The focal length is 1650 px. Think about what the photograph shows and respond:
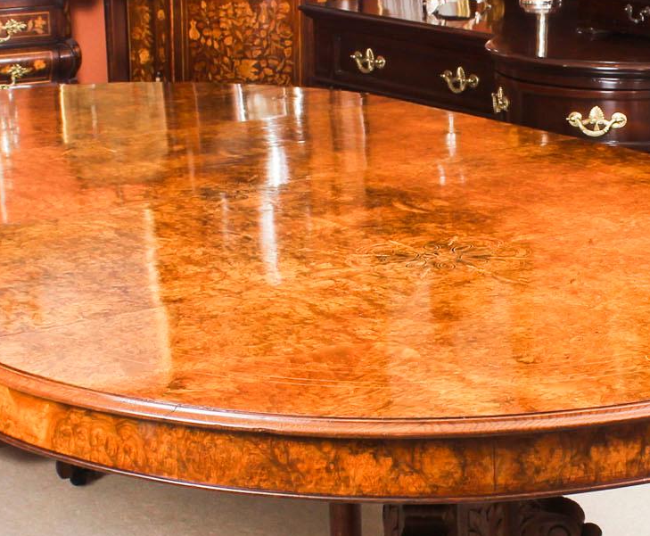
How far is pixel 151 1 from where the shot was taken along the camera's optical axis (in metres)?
6.21

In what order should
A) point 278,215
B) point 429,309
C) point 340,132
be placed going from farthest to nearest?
1. point 340,132
2. point 278,215
3. point 429,309

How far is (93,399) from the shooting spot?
2000 millimetres

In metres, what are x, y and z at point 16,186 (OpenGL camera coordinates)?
(-0.57, 0.15, -3.10)

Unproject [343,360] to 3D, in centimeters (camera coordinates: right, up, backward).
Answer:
(2, -12, -211)

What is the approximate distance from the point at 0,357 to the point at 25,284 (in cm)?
35

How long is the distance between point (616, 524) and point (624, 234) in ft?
4.02

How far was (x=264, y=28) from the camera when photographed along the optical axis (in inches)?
243

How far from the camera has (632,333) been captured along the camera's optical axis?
85.7 inches

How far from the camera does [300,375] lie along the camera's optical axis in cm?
205

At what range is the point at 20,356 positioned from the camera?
84.1 inches

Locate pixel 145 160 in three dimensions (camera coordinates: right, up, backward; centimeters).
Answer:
(-35, 21, -331)

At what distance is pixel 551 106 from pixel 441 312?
2.09 m

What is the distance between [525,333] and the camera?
2196mm

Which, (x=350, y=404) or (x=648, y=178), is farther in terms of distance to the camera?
(x=648, y=178)

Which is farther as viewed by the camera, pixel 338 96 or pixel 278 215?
pixel 338 96

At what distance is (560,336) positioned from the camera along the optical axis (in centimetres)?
217

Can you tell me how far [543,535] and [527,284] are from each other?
556 millimetres

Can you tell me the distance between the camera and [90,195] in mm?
3031

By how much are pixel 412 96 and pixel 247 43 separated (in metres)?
1.37

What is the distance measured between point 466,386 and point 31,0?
408 centimetres

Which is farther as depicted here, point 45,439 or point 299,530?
point 299,530

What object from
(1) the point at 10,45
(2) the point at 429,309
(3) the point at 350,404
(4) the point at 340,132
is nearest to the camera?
(3) the point at 350,404
